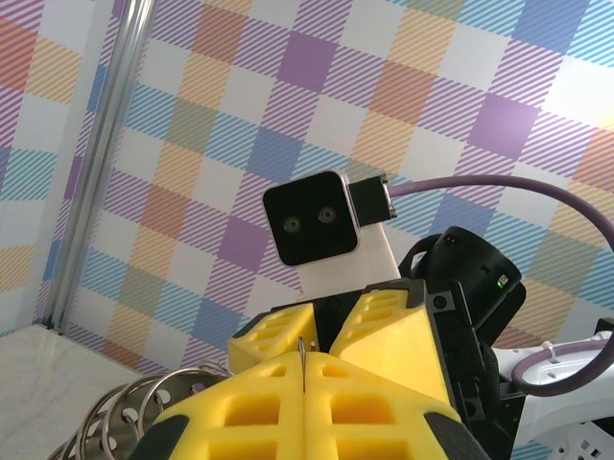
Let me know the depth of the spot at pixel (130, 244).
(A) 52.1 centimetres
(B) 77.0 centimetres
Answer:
B
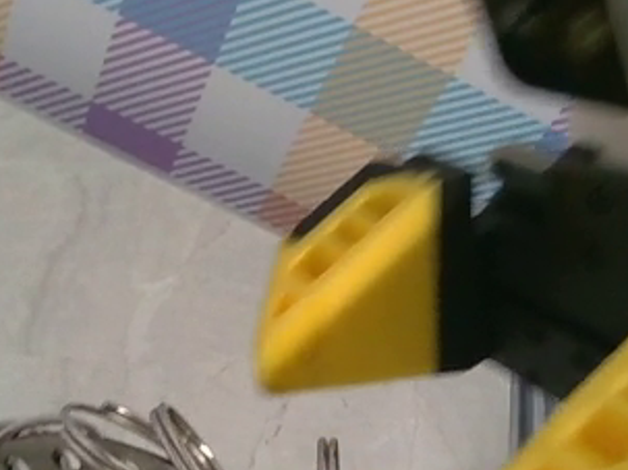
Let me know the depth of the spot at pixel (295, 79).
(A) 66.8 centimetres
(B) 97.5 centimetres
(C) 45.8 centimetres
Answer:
A
